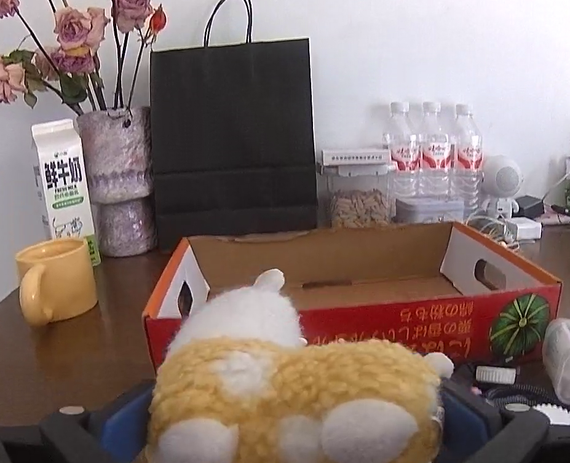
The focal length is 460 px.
Is the yellow mug at 56,279 further back in the scene than the open red cardboard box at 422,319? True or false?
Answer:
True
Given 39 cm, is point 525,108 nearer the camera than that? True or false?
Answer:
False
point 152,353 vs point 50,224, which is further away
Answer:
Point 50,224
Is point 123,431 in excess of 25 cm from the lens? True or false?
Answer:
False
Camera distance of point 189,291? Measure in centimeters. Roughly is fine.
Answer:
45 cm
Not the pixel distance, the real one: how far is the open red cardboard box at 422,319 from the yellow mug at 56,279? Measure in centimeters. Roughly is fine.
Answer:
39 cm
point 342,179 or point 100,387 nearer to camera
Answer:
Point 100,387
Compute the norm of the vector from point 100,387 to point 189,291. Measure in centimeters. Roughly is fine.
Answer:
14 cm
